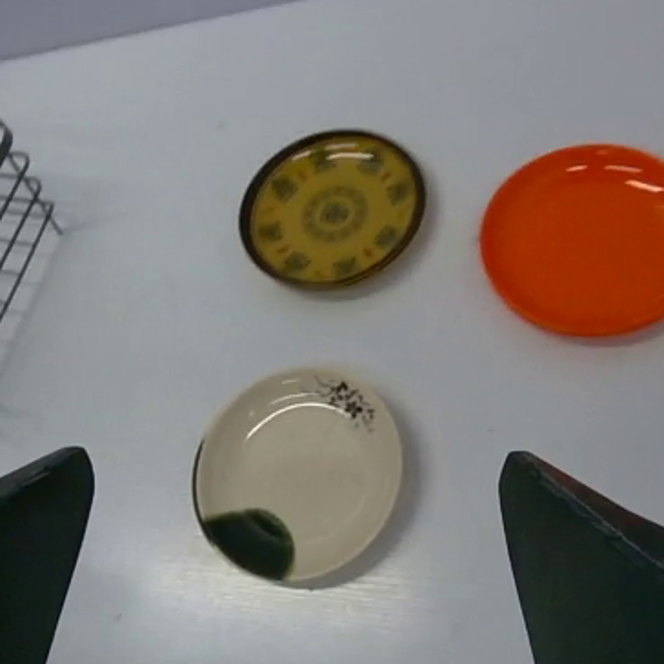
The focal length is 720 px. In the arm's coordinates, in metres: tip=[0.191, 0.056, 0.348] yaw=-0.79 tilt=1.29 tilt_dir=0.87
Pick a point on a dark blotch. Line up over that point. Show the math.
Dark blotch: at (251, 541)
Where the gripper would land: (477, 607)
Offset right in the image ≈ -0.149 m
Offset up in the image ≈ 0.047 m
Image right, in the arm's axes = (cos(yaw), sin(yaw)) = (cos(-0.79), sin(-0.79)) = (0.704, -0.710)
Image up, in the arm's axes = (-sin(yaw), cos(yaw)) = (0.710, 0.704)
Move = offset right × image right + offset up × image up = -0.149 × (0.704, -0.710) + 0.047 × (0.710, 0.704) = (-0.072, 0.139) m
New position = tip + move = (0.191, 0.056) + (-0.072, 0.139) = (0.119, 0.195) m
Distance to move = √((-0.072)² + 0.139²) = 0.157 m
Lined up already (within 0.02 m)? 0.157 ≥ 0.02, so no
